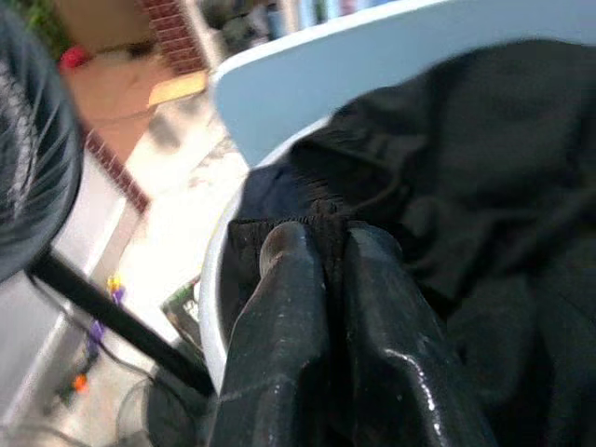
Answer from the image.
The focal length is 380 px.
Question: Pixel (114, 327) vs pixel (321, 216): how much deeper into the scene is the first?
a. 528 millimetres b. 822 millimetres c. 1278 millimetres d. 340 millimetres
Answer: a

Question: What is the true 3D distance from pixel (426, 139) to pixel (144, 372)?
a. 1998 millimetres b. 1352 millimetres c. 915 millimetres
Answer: c

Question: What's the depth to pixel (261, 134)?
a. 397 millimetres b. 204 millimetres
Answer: a

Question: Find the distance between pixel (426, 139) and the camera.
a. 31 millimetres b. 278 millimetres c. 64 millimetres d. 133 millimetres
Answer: b

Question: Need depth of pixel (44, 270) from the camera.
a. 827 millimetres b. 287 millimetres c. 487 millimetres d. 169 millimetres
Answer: c

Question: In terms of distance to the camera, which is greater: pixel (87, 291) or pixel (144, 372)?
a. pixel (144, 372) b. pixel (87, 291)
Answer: a

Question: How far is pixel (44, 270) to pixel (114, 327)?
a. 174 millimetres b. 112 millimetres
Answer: a

